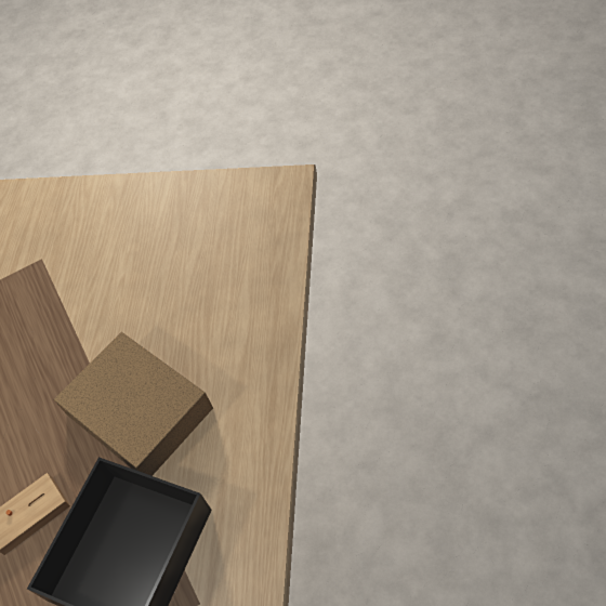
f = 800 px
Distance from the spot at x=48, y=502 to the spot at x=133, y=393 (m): 0.175
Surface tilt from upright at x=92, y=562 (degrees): 90
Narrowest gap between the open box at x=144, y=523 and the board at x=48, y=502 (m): 0.035
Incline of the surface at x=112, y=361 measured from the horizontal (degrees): 0
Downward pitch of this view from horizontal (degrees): 56
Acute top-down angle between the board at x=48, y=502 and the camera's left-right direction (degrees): 38
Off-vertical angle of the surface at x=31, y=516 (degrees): 89
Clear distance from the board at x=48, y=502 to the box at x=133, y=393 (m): 0.074
